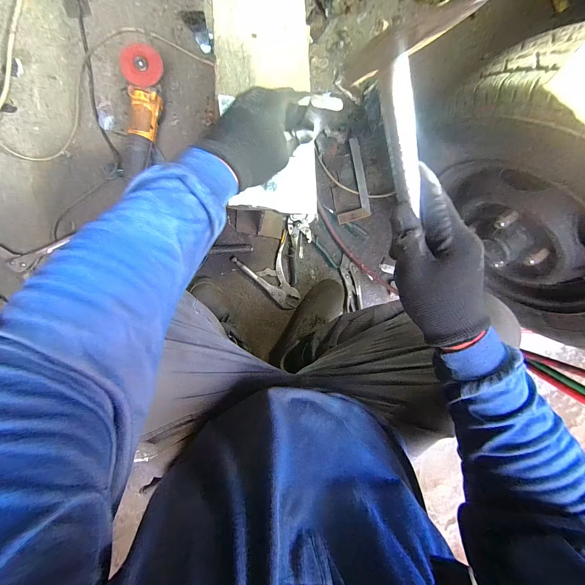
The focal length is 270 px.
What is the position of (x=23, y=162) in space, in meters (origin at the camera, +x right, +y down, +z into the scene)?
(-0.655, -0.317, 0.648)

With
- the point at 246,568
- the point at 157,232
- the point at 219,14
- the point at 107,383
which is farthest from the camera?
the point at 219,14

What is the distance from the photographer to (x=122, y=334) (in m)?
0.220

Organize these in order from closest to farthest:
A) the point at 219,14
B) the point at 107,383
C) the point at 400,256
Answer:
1. the point at 107,383
2. the point at 400,256
3. the point at 219,14

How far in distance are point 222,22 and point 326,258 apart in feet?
1.734

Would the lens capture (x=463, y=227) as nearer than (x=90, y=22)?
Yes

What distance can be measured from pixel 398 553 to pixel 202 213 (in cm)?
33.5

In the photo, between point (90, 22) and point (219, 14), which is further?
point (90, 22)

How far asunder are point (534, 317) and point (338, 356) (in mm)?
442

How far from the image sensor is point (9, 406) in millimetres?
162

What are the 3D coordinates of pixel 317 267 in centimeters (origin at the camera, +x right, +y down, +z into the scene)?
(7.2, -7.3, 78.1)

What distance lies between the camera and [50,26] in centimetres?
63.0

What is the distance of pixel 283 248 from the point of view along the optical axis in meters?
0.752

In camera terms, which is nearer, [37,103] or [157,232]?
[157,232]

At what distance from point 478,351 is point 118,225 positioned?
13.58 inches

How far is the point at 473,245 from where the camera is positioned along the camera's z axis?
0.789 feet

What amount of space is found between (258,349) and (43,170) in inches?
27.84

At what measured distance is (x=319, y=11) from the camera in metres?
0.703

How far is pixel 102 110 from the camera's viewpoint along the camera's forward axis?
0.662m

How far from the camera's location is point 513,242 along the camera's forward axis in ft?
1.535

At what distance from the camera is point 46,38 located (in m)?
0.632

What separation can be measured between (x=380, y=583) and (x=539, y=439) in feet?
0.648

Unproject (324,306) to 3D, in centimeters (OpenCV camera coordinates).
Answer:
(8.6, 3.6, 71.8)
